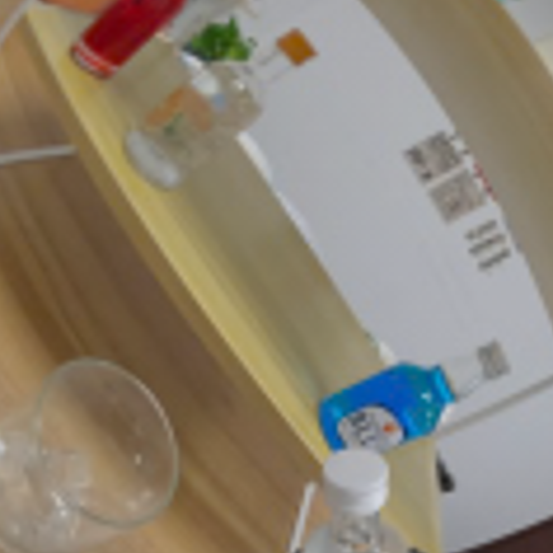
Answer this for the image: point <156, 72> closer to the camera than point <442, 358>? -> Yes
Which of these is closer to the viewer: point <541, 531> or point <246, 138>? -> Point <246, 138>
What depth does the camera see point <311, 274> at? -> About 12.7 inches
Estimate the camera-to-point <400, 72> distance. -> About 68.0 inches
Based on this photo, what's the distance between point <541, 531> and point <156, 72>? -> About 124.4 inches
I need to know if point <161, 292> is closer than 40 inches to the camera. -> Yes
